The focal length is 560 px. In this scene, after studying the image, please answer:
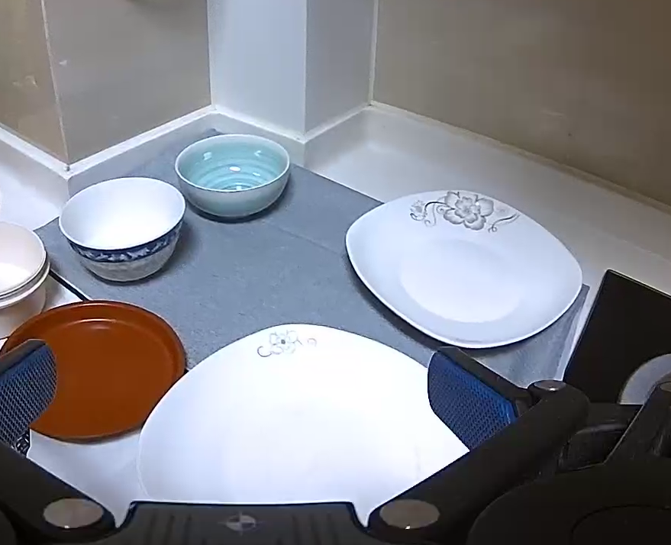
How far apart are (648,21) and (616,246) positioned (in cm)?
24.4

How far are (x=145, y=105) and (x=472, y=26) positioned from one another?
1.279 feet

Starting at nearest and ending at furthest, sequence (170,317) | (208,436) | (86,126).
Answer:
1. (208,436)
2. (170,317)
3. (86,126)

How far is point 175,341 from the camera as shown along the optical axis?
43.0 centimetres

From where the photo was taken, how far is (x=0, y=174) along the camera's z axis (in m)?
0.64

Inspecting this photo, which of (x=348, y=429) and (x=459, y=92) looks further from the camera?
(x=459, y=92)

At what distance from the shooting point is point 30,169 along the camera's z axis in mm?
592

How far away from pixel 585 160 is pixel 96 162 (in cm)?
55.1

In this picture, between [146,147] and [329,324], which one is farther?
[146,147]

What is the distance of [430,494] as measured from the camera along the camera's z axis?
0.219 ft

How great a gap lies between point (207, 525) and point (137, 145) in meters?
0.62

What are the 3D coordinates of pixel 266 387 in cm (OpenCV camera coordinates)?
(-4.7, 8.2, 39.8)

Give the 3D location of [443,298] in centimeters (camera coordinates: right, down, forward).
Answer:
(9.6, 2.4, 50.2)

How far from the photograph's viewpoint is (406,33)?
0.65 metres

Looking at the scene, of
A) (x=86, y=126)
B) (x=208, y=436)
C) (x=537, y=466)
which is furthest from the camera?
(x=86, y=126)

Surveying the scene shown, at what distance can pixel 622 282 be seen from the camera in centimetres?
54.0

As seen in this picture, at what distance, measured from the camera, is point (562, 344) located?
1.502 ft

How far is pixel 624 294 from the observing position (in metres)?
0.53

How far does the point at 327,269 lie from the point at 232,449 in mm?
214

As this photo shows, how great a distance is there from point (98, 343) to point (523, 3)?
0.54 metres

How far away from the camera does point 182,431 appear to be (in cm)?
35.6

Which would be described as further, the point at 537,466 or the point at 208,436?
the point at 208,436

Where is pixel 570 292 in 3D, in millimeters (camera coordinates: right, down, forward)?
(211, 22, 482)
